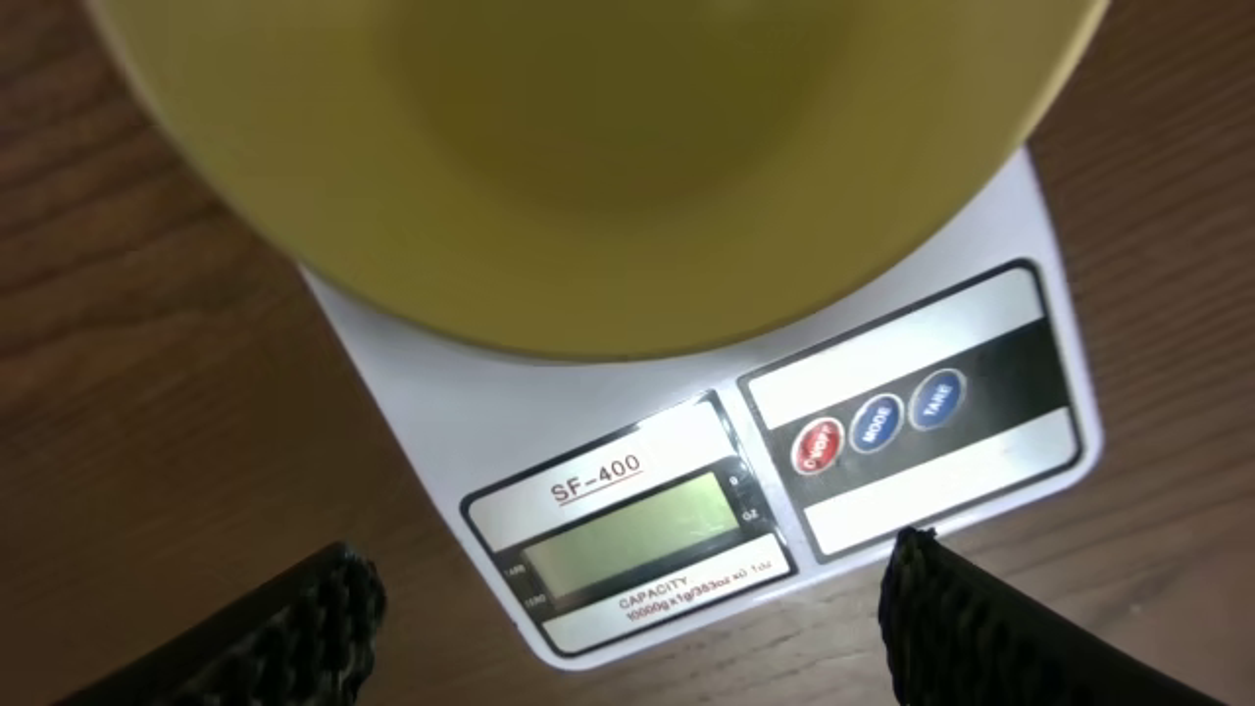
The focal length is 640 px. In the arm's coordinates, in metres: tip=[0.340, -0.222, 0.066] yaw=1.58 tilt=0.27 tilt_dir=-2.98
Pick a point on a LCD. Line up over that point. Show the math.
LCD: at (638, 546)
Where the gripper would land: (639, 455)
Gap right in the image ≈ 0.001 m
Gap up in the image ≈ -0.025 m
Image right, in the arm's axes = (cos(yaw), sin(yaw)) = (cos(1.58), sin(1.58)) = (-0.009, 1.000)
Image up, in the arm's axes = (-sin(yaw), cos(yaw)) = (-1.000, -0.009)
Move = gap right · image right + gap up · image up = 0.001 · (-0.009, 1.000) + (-0.025) · (-1.000, -0.009) = (0.025, 0.001) m
Goal = tip + move = (0.340, -0.222) + (0.025, 0.001) = (0.365, -0.221) m
Distance to move = √(0.025² + 0.001²) = 0.025 m
Already lined up (within 0.02 m)? 0.025 ≥ 0.02, so no
